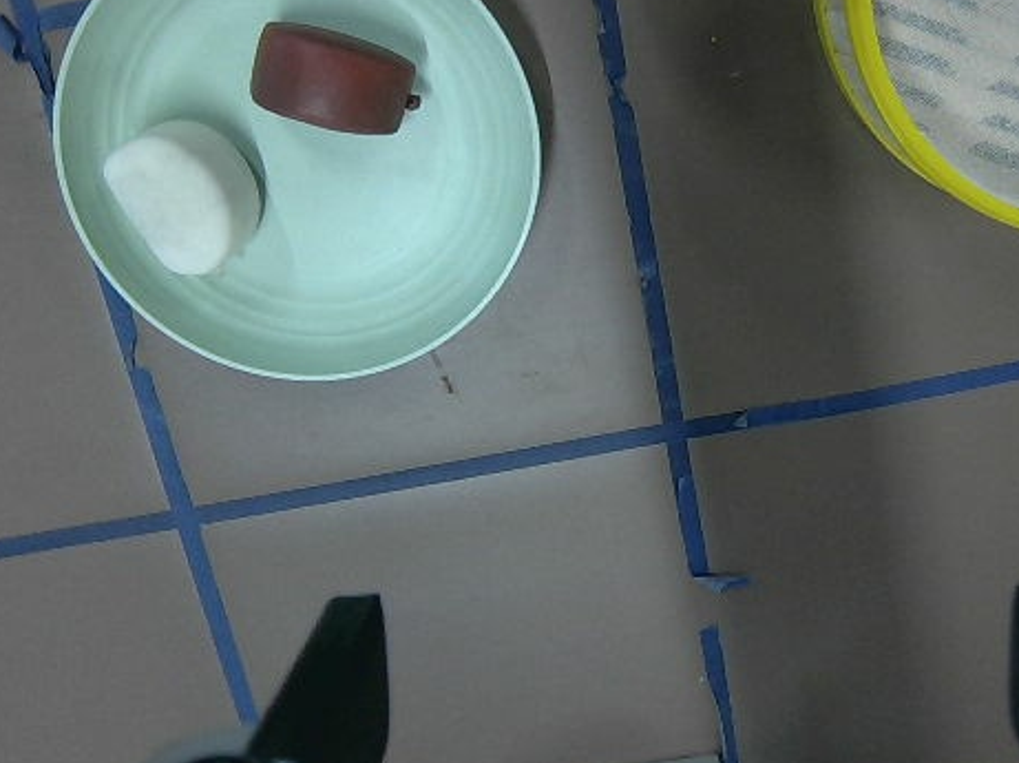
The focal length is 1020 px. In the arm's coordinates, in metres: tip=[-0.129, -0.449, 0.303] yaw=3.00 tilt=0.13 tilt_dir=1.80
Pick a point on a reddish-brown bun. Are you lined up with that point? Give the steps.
Reddish-brown bun: pixel (339, 76)
Spot straight below the gripper: (611, 220)
Offset right in the image ≈ -0.107 m
Offset up in the image ≈ 0.071 m
Image right, in the arm's axes = (cos(yaw), sin(yaw)) = (cos(3.00), sin(3.00)) = (-0.990, 0.141)
Image up, in the arm's axes = (-sin(yaw), cos(yaw)) = (-0.141, -0.990)
Move = offset right · image right + offset up · image up = -0.107 · (-0.990, 0.141) + 0.071 · (-0.141, -0.990) = (0.096, -0.085) m
New position = tip + move = (-0.129, -0.449) + (0.096, -0.085) = (-0.033, -0.534) m
Length of the move = √(0.096² + (-0.085)²) = 0.128 m
Lined up (within 0.02 m)? 0.128 ≥ 0.02, so no
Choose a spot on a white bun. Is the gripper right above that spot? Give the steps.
White bun: pixel (186, 197)
Spot straight below the gripper: (611, 220)
Offset right in the image ≈ -0.173 m
Offset up in the image ≈ 0.023 m
Image right, in the arm's axes = (cos(yaw), sin(yaw)) = (cos(3.00), sin(3.00)) = (-0.990, 0.141)
Image up, in the arm's axes = (-sin(yaw), cos(yaw)) = (-0.141, -0.990)
Move = offset right · image right + offset up · image up = -0.173 · (-0.990, 0.141) + 0.023 · (-0.141, -0.990) = (0.168, -0.047) m
New position = tip + move = (-0.129, -0.449) + (0.168, -0.047) = (0.039, -0.496) m
Length of the move = √(0.168² + (-0.047)²) = 0.174 m
Lined up (within 0.02 m)? 0.174 ≥ 0.02, so no
